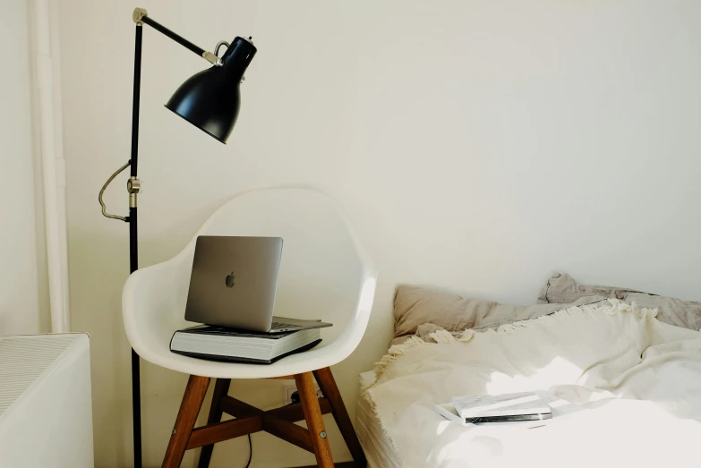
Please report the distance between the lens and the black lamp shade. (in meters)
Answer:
1.83
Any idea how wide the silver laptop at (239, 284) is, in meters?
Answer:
0.34
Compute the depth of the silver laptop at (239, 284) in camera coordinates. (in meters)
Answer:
1.90
